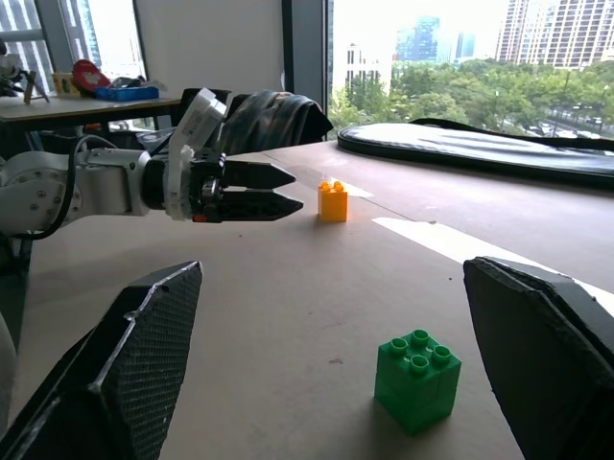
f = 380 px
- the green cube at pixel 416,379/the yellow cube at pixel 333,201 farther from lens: yellow cube
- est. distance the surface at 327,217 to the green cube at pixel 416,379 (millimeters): 279
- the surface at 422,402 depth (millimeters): 190
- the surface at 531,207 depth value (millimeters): 465
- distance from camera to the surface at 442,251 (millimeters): 376
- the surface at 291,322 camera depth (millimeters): 286
